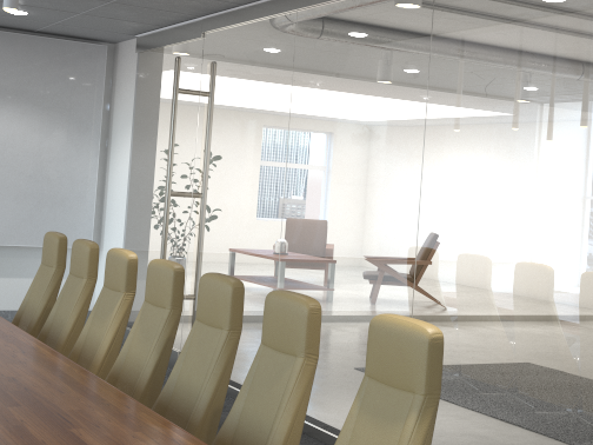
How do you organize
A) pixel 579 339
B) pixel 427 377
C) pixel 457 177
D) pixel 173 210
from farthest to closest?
pixel 173 210, pixel 457 177, pixel 579 339, pixel 427 377

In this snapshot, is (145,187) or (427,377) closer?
(427,377)

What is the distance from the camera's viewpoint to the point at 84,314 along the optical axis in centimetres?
731

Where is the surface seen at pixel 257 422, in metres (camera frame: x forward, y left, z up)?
(4.64, 0.17, -0.87)

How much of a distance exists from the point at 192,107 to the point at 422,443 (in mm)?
7213

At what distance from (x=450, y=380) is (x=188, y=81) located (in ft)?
17.2

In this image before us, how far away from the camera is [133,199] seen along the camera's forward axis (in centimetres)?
1200

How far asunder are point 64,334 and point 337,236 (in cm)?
207

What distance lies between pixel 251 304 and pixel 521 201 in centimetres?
367

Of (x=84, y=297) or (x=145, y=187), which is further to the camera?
(x=145, y=187)

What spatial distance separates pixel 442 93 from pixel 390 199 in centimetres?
90

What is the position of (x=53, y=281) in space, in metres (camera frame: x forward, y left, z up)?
(8.04, 1.81, -0.44)

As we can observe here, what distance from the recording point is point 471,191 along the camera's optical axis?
639cm

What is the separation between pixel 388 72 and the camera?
24.0ft

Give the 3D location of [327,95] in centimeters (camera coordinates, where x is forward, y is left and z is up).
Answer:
(808, -24, 98)

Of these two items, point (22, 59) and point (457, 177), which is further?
point (22, 59)

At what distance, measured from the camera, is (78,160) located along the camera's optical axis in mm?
12746

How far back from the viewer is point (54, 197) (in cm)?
1265

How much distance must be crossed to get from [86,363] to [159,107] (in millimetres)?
5153

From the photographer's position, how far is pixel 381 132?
736cm

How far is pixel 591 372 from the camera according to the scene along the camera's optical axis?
5409 mm

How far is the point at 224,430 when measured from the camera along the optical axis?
4821 mm

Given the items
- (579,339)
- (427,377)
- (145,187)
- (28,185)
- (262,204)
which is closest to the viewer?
(427,377)
